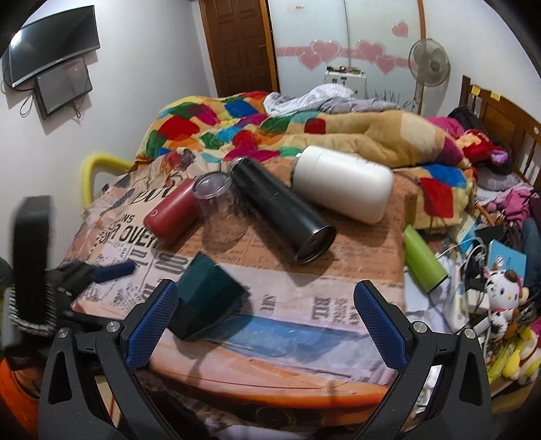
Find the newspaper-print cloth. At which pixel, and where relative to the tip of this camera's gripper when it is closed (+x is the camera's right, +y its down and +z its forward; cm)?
(304,298), offset (4.5, 4.7, 9.3)

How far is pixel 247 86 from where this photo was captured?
2.259 m

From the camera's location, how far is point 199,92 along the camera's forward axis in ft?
6.940

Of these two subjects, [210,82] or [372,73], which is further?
[210,82]

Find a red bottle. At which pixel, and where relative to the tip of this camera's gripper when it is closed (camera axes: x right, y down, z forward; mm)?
(172, 216), offset (-131, -46, 147)

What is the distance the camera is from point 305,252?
22.5cm

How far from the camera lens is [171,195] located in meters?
0.292

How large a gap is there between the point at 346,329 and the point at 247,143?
1.908ft

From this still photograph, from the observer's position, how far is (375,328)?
8.3 cm

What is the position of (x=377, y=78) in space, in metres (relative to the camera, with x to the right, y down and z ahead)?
(1.045, -1.339, 1.364)

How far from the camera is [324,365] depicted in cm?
16.9

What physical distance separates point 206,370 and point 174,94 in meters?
2.277

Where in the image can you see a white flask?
[341,184]

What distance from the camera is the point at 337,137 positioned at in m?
0.554

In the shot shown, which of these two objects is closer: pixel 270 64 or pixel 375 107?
pixel 375 107

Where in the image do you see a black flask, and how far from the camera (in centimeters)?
(284,216), 23.3 centimeters

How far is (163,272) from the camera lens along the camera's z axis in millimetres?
272

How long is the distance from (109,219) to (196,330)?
513 millimetres

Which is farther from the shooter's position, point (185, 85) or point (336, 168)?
point (185, 85)

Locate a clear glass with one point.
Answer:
[218,209]

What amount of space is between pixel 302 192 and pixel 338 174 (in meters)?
0.059

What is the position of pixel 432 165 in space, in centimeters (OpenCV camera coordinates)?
(49.6, -17.0, 44.7)
